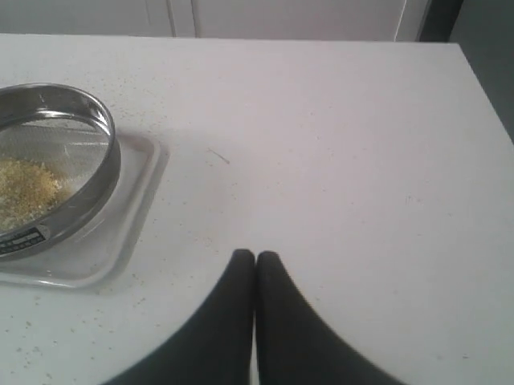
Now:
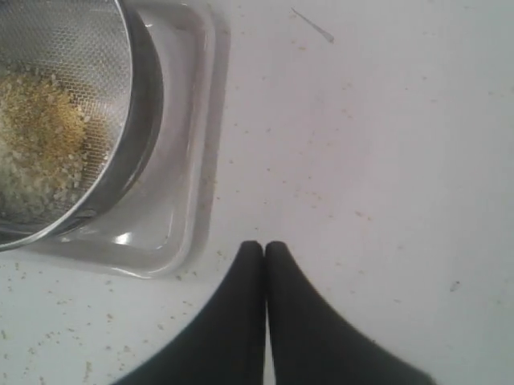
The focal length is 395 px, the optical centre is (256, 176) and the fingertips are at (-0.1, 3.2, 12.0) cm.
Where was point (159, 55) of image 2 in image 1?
[121, 158]
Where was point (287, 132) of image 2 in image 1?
[197, 203]
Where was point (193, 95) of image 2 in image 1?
[137, 182]
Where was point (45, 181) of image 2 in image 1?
[13, 221]
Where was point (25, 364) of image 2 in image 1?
out of view
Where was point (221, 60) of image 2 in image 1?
[161, 166]
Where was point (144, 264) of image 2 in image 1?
[74, 276]
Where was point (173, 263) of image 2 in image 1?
[97, 275]
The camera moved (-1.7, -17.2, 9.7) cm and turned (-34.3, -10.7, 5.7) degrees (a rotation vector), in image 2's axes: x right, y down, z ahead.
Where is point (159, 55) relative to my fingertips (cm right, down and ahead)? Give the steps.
Same point in image 1: (121, 158)
Lens distortion: small
With the camera's turn undone = (121, 158) rotated by (34.3, 10.7, -5.7) degrees = (166, -98)
Disparity in y = -98 - 55 = -153 px
Pixels from centre = -98 - 176 = -274 px
Depth = (focal length * move down - pixels from centre * move ahead) / disparity = (395 * (-17.2) - (-274) * 9.7) / (-153) = (-6794 - (-2657.8)) / (-153) = -4136.2 / (-153) = 27.0 cm
Right of the camera = (x - centre x) * depth / focal length = (159 - 256) * 27.0 / 395 = -6.6 cm
Down from the camera = (y - centre y) * depth / focal length = (55 - 176) * 27.0 / 395 = -8.3 cm
From the fingertips = (right, down, depth) - fingertips = (-6.6, -8.3, 27.0) - (-0.1, 3.2, 12.0) = (-6.5, -11.5, 15.0) cm
Between the fingers? no
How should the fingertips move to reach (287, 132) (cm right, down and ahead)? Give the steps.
Same point in image 1: (197, 203)
Lens distortion: small
With the camera's turn undone = (197, 203) rotated by (34.3, 10.7, -5.7) degrees = (260, -52)
Disparity in y = -52 - 132 = -184 px
Pixels from centre = -52 - 176 = -228 px
Depth = (focal length * move down - pixels from centre * move ahead) / disparity = (395 * (-17.2) - (-228) * 9.7) / (-184) = (-6794 - (-2211.6)) / (-184) = -4582.4 / (-184) = 24.9 cm
Right of the camera = (x - centre x) * depth / focal length = (287 - 256) * 24.9 / 395 = 2.0 cm
Down from the camera = (y - centre y) * depth / focal length = (132 - 176) * 24.9 / 395 = -2.8 cm
From the fingertips = (right, down, depth) - fingertips = (2.0, -2.8, 24.9) - (-0.1, 3.2, 12.0) = (2.1, -6.0, 12.9) cm
Between the fingers? no
